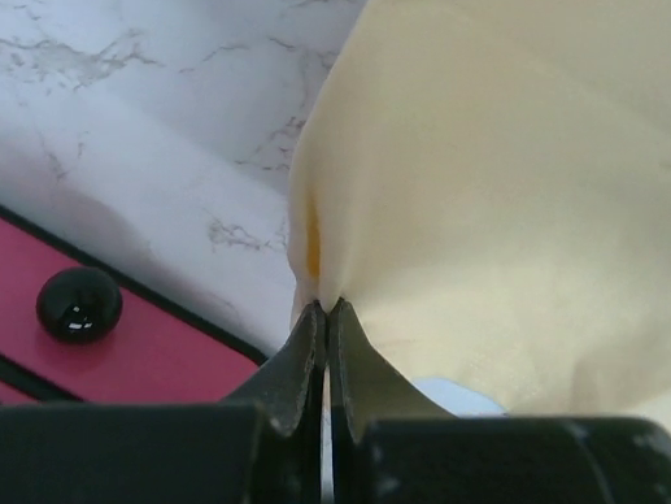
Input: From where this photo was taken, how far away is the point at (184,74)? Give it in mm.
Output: 161 mm
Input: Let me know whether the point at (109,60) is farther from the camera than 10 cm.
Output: yes
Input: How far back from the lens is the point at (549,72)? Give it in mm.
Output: 130 mm
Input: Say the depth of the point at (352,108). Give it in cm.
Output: 14.8 cm
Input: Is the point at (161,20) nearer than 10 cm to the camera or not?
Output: no
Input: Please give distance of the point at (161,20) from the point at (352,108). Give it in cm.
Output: 6.4 cm
